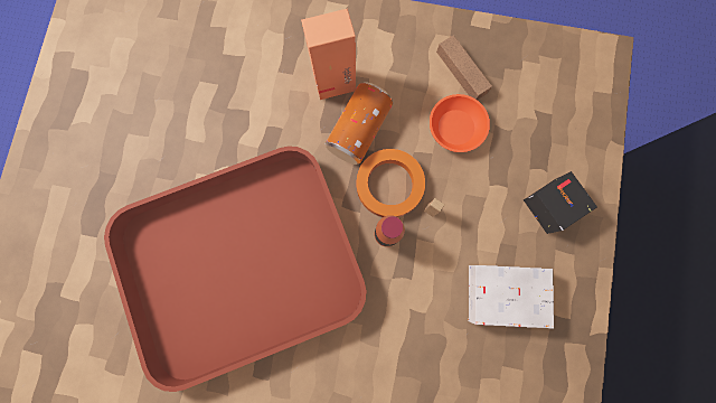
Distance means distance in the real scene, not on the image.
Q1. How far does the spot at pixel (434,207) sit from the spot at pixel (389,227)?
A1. 0.09 meters.

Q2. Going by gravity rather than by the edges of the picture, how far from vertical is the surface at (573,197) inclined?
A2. 90 degrees.

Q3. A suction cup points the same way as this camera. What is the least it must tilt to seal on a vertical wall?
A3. 81 degrees.

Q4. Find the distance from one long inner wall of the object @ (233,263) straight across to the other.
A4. 0.28 meters.

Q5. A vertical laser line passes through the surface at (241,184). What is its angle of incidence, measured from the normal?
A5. 0 degrees.

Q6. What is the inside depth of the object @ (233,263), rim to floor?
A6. 0.04 meters.

